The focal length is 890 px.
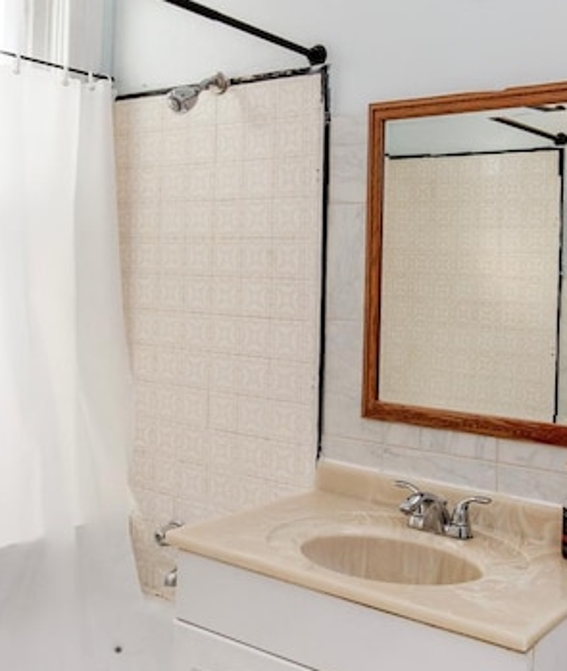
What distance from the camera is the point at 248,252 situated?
90.7 inches

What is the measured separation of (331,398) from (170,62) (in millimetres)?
1075

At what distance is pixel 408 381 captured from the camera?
6.62ft

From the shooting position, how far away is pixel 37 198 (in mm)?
2187

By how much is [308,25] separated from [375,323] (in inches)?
29.5

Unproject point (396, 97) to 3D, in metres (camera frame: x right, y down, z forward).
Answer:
(0.25, -0.53, 2.07)

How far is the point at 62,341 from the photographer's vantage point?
2.23 metres

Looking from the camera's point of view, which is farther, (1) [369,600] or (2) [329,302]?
(2) [329,302]

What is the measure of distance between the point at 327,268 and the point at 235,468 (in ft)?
1.88

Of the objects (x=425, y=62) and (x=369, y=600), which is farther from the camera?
(x=425, y=62)

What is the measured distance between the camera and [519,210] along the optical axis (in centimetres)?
187

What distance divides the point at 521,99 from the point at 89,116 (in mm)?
1068

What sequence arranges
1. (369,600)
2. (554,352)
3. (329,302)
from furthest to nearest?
(329,302)
(554,352)
(369,600)

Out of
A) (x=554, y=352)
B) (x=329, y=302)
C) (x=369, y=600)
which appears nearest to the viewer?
(x=369, y=600)

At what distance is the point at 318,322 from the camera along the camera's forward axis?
217cm

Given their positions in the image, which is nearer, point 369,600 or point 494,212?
point 369,600

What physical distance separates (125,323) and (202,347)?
290 millimetres

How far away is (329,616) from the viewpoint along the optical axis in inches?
60.0

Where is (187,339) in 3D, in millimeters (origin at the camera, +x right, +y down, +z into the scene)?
(-262, 15, 2425)

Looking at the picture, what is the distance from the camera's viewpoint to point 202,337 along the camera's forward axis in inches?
94.0

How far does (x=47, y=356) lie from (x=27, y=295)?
155 mm

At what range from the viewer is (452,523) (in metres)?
1.83

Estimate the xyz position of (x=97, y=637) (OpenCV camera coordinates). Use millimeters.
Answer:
(-492, 797, 2278)
